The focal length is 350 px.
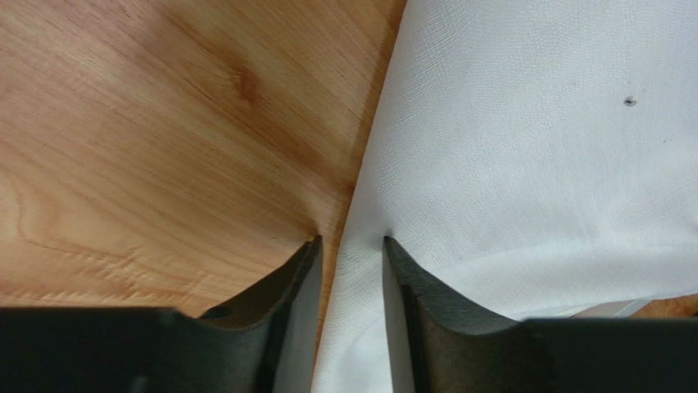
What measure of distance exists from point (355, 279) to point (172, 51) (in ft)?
0.392

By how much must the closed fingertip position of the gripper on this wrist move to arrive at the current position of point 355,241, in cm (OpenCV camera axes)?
(0.1, 0.0, 0.4)

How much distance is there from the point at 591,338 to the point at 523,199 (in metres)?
0.163

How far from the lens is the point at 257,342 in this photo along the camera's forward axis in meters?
0.048

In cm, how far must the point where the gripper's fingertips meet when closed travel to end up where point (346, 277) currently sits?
2.5

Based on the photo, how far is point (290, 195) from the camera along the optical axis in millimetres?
133

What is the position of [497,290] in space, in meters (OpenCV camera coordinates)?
(0.093, 0.059, 0.228)

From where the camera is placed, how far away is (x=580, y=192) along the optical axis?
0.192m

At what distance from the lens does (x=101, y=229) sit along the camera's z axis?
0.381 ft

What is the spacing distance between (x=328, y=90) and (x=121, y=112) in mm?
59

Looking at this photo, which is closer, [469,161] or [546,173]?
[469,161]

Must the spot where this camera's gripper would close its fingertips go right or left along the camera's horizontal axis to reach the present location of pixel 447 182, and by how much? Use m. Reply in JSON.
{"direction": "right", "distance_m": 0.042}

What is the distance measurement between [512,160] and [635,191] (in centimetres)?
10.8

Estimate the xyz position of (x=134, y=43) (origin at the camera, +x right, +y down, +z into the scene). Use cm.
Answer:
(-5.5, -3.9, 8.8)

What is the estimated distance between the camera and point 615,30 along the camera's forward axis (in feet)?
0.436

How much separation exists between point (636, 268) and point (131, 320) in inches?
12.54

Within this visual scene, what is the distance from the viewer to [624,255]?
24.6 cm

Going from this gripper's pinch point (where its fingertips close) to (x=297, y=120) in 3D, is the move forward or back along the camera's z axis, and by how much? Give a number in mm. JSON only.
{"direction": "back", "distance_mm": 34}

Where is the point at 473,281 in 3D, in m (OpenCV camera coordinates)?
(0.072, 0.049, 0.214)

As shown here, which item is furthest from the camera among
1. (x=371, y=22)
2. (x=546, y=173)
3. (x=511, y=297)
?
(x=511, y=297)

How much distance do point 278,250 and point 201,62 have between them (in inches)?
3.18

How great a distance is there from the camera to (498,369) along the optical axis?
0.119ft

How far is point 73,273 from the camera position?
0.123 metres

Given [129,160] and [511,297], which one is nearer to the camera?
[129,160]

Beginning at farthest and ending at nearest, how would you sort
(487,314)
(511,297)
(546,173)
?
1. (511,297)
2. (546,173)
3. (487,314)

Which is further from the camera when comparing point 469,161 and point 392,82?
point 469,161

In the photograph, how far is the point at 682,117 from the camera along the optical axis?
0.180 m
